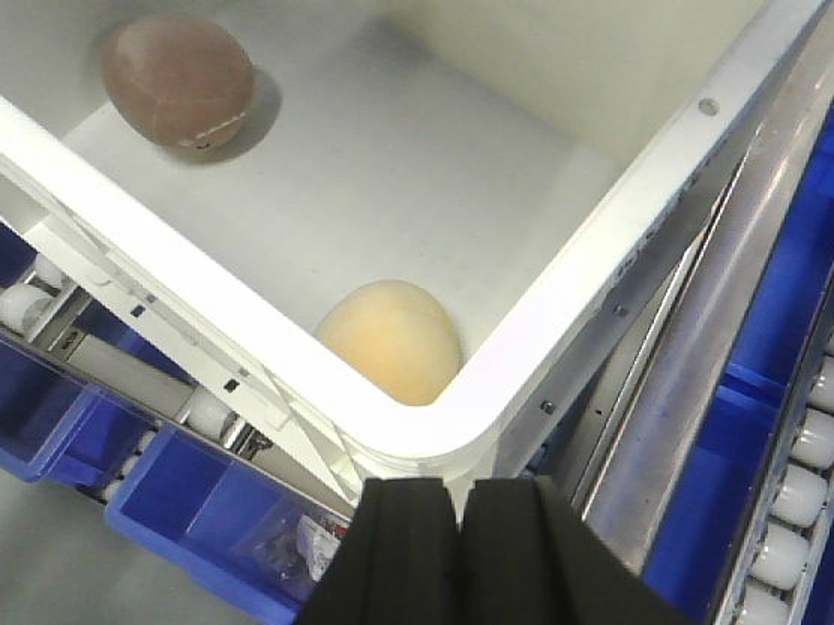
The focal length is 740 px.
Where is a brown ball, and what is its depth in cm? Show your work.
Location: (179, 83)
Opposite edges: (131, 126), (227, 30)
Apparent size = √((227 - 131)² + (126 - 30)²) = 136 px
Real size ≈ 8.1 cm
Depth = focal length × real size / apparent size = 740 × 8.1 / 136 = 44.1 cm
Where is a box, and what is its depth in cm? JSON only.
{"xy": [471, 406], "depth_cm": 18.5}
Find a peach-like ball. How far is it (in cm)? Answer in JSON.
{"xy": [389, 339], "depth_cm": 35.1}
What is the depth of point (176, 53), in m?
0.41
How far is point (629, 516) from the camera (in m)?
0.36
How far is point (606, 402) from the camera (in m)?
0.39
